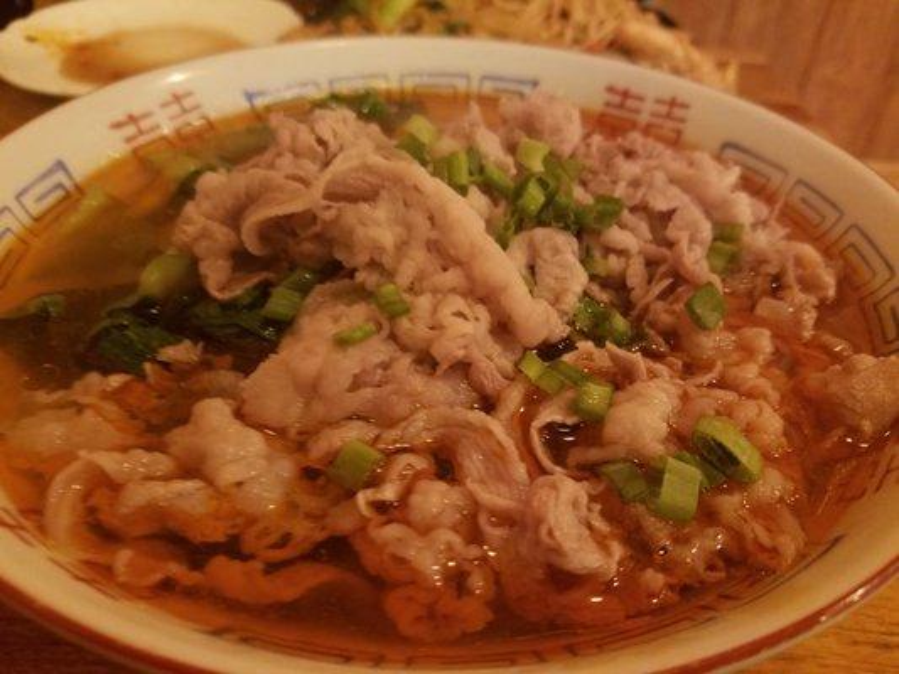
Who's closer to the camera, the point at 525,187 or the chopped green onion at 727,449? chopped green onion at 727,449
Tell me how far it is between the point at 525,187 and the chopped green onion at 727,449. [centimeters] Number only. 7.9
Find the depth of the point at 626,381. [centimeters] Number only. 27.5
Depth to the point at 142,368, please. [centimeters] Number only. 28.4
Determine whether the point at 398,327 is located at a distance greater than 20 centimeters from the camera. yep
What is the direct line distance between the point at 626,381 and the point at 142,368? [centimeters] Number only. 10.2
